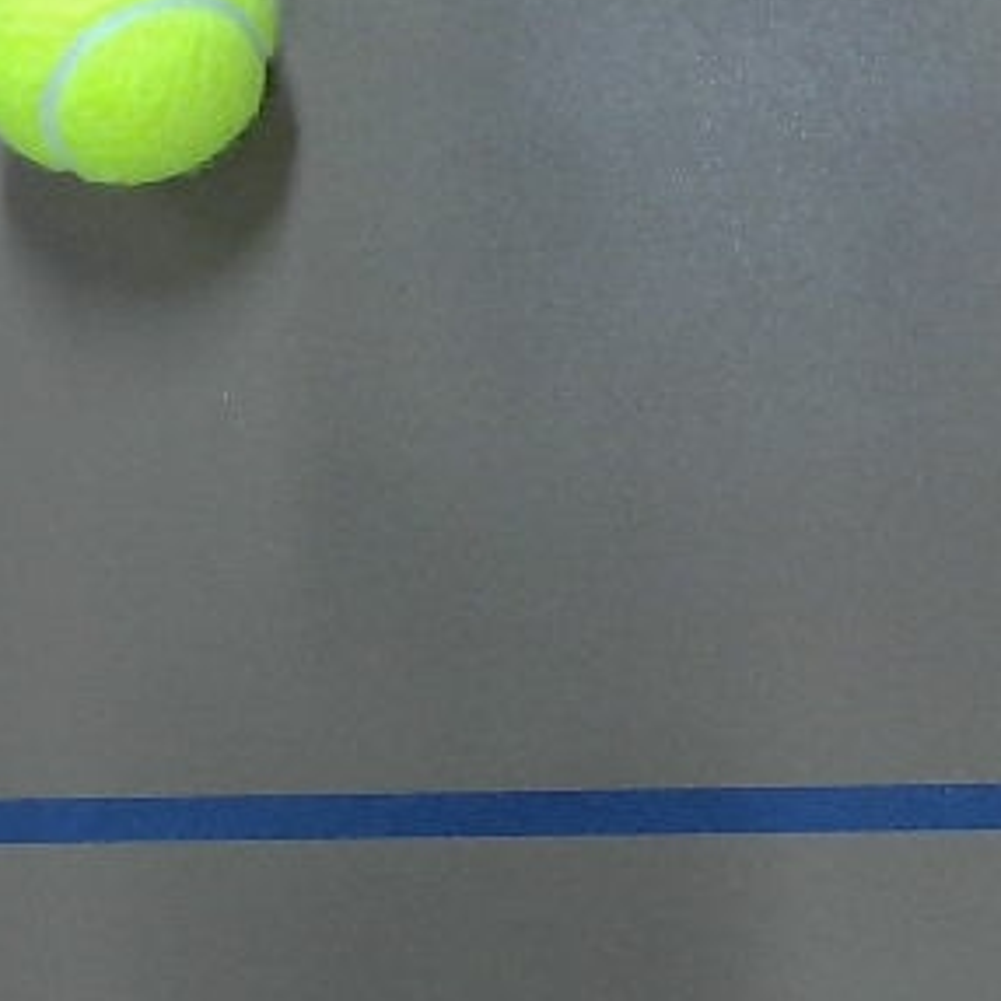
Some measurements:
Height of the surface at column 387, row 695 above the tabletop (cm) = 0.0
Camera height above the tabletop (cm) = 35.8
